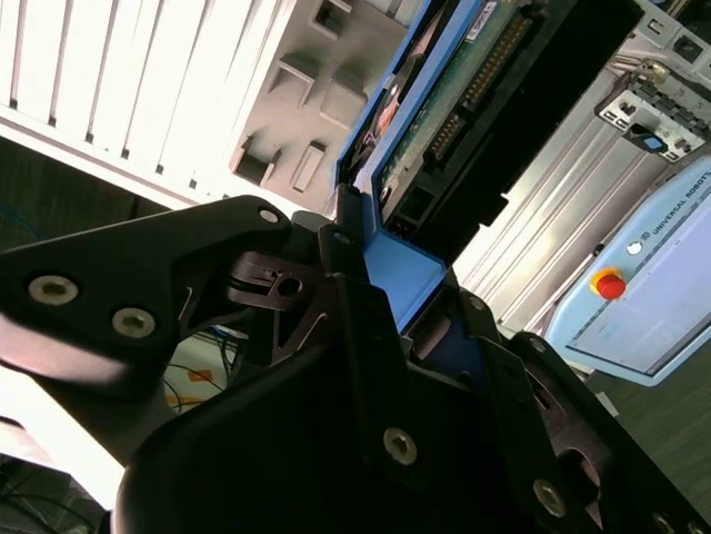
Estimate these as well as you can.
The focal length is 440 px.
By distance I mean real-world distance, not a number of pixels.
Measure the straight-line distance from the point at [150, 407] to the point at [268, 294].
4.8 cm

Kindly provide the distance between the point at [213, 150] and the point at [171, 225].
43.5 cm

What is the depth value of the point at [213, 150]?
49.2 cm

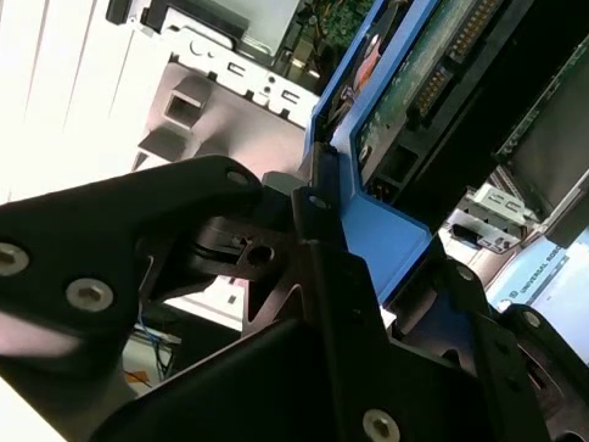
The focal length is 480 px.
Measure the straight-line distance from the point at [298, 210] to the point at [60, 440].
6.9 cm

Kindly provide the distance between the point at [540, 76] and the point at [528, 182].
33.9 cm

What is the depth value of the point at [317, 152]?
15.5 cm

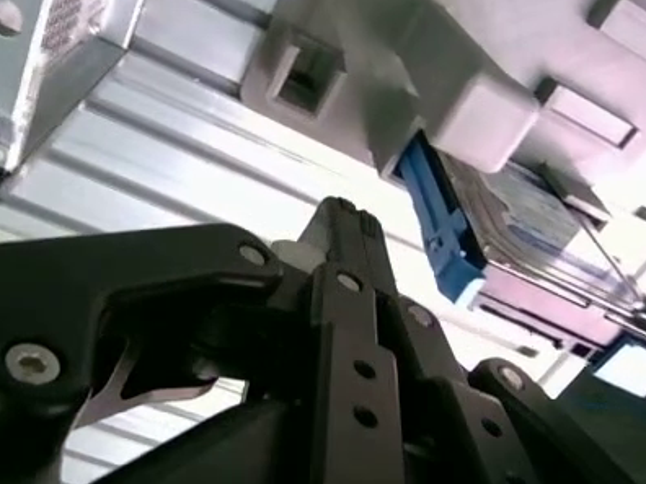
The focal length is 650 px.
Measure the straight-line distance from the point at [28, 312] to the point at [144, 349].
2.7 cm

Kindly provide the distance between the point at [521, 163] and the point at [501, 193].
7.7 cm

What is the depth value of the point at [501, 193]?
30.2 cm

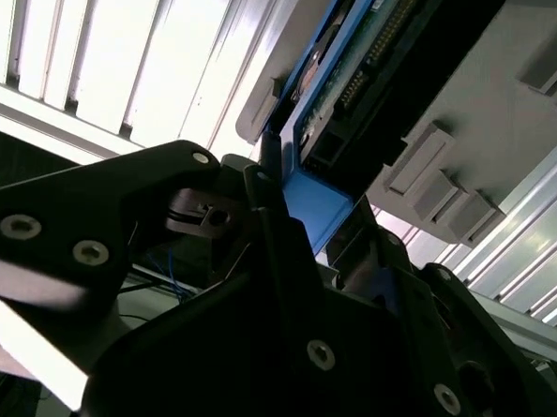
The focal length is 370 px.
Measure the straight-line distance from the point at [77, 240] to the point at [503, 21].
26.0 cm

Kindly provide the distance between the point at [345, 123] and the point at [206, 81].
17.1 cm

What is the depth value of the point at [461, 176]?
27.4 cm

